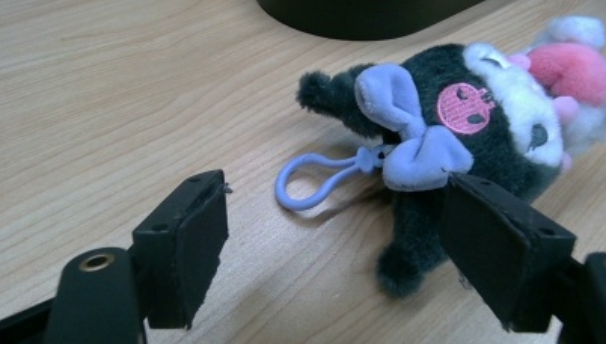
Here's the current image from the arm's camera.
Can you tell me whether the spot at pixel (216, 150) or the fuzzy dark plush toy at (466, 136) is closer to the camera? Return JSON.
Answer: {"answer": "fuzzy dark plush toy at (466, 136)"}
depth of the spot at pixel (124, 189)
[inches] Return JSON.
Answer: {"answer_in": 6}
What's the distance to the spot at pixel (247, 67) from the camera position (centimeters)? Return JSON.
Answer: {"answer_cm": 20}
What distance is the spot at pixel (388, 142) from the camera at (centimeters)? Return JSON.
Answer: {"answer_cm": 14}
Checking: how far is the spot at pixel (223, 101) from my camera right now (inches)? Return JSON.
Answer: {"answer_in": 7}
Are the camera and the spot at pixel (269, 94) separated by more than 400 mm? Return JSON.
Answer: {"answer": false}
